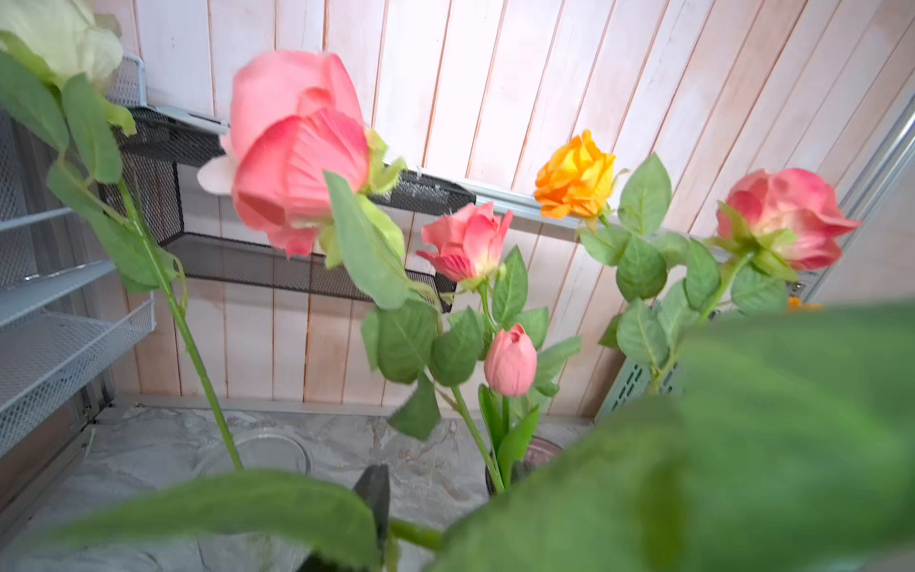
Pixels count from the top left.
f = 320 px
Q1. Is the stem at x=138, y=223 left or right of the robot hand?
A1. left

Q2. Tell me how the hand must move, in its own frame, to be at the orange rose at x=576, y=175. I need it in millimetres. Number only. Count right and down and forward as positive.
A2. (102, -51, 205)

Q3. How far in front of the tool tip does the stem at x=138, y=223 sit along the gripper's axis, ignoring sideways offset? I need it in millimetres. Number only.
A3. 127

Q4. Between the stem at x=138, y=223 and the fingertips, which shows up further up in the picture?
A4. the stem at x=138, y=223

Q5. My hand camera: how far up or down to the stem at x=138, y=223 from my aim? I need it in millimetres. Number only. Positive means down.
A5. -36

